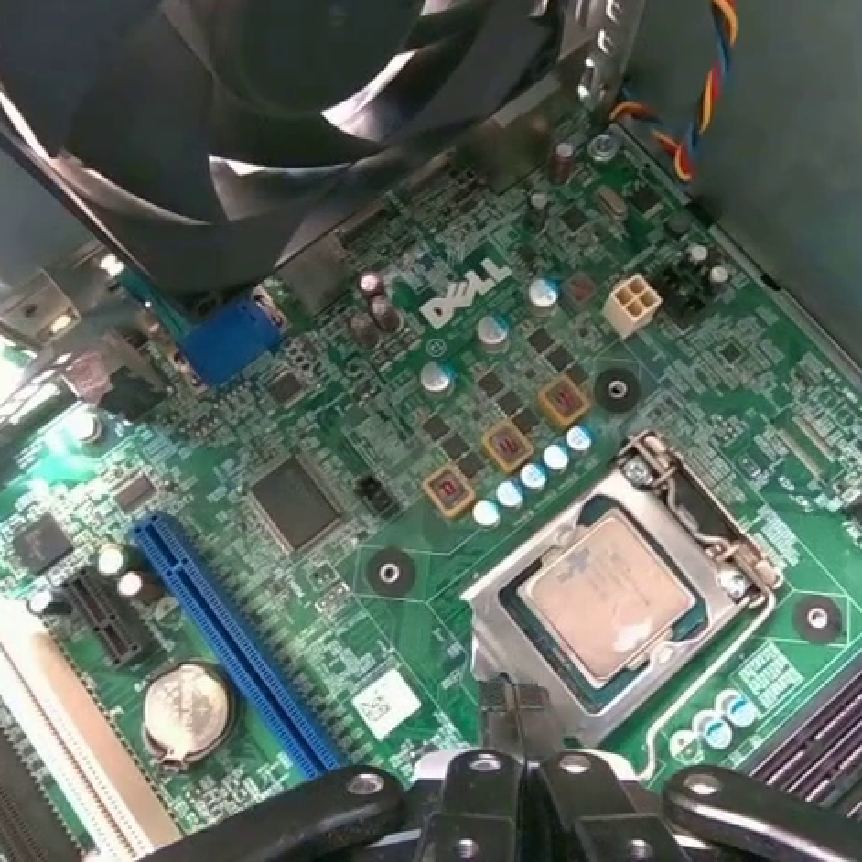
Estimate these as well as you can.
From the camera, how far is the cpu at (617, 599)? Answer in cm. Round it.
About 17 centimeters.
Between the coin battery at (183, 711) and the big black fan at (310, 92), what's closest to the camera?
It looks like the big black fan is nearer.
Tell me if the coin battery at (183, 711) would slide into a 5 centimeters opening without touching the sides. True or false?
true
